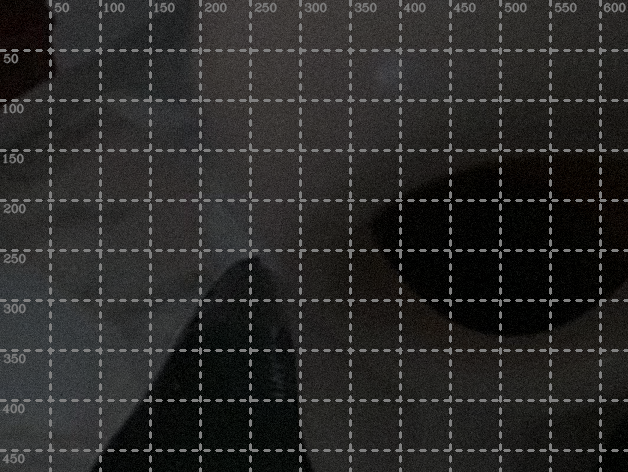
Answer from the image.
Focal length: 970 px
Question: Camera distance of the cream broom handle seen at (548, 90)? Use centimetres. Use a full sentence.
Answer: The cream broom handle seen at (548, 90) lies at roughly 5.1 cm from the camera.

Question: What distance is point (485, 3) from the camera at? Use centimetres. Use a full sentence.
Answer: In this image, the depth of point (485, 3) is roughly 4.9 cm.

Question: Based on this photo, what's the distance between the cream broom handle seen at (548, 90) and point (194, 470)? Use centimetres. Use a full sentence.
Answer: From the cream broom handle seen at (548, 90) to point (194, 470) it is 3.2 cm.

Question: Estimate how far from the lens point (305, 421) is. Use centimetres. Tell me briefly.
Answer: The distance between the lens and point (305, 421) is 6.5 cm.

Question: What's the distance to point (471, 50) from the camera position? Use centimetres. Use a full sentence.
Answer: The distance between the camera and point (471, 50) comes out to 5.0 cm.

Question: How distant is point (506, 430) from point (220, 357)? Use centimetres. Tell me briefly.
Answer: The distance from point (220, 357) to point (506, 430) is 2.2 cm.

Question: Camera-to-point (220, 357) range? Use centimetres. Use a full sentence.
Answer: In this image, the depth of point (220, 357) is roughly 6.9 cm.

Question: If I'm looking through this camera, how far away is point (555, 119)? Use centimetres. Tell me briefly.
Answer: The camera is separated from point (555, 119) by 5.2 cm.

